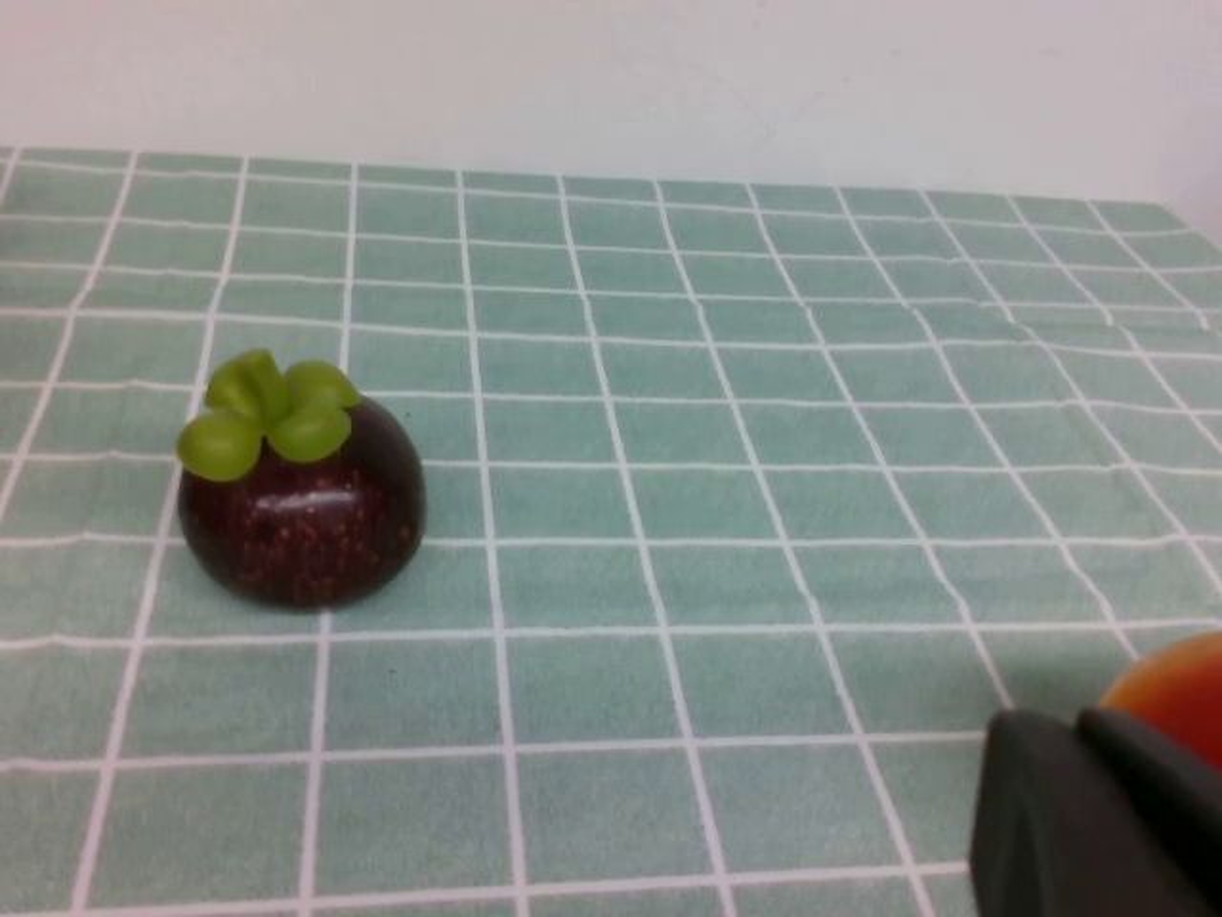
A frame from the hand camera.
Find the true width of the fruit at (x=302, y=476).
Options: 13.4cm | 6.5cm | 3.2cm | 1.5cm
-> 6.5cm
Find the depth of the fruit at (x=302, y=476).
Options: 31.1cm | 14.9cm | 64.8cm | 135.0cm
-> 31.1cm
